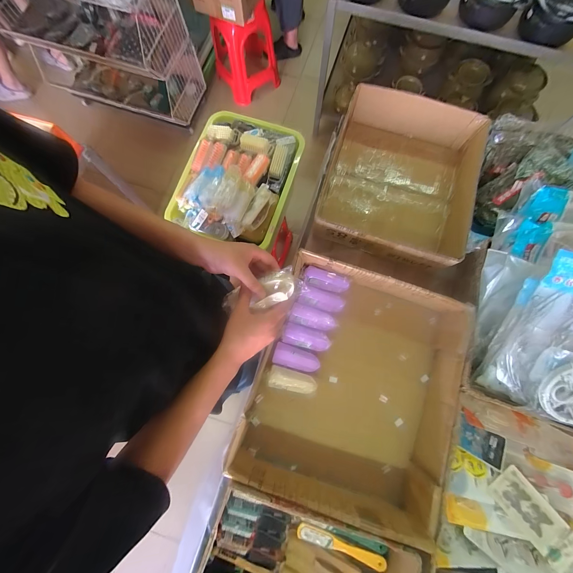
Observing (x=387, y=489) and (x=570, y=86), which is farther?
(x=570, y=86)

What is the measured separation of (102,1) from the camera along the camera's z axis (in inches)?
41.51

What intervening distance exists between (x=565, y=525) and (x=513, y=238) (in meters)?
0.670

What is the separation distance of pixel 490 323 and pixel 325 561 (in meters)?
0.744

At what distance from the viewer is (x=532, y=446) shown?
2.053ft

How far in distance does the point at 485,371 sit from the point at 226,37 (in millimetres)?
2028

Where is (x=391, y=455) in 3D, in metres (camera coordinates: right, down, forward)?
(0.289, 0.467, 0.688)

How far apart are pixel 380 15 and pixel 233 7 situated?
0.694 m

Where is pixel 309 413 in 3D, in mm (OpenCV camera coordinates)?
(64, 356, 696)

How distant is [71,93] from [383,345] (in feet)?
8.312

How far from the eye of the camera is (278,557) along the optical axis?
60.9 cm

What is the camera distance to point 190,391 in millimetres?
383

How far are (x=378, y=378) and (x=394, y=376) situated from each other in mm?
51

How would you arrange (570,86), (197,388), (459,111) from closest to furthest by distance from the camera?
(197,388) < (459,111) < (570,86)

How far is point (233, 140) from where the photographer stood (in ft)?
2.811

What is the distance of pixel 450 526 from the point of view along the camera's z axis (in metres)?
0.616

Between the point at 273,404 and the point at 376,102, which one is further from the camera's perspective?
the point at 376,102

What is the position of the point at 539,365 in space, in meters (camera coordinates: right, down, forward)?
(0.578, 0.181, 0.568)

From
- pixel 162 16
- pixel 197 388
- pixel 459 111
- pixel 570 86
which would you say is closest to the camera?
pixel 197 388

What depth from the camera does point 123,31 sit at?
52.95 inches

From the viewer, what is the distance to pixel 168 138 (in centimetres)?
176.9

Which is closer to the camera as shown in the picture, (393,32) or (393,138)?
(393,138)

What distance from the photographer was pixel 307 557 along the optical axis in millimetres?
607
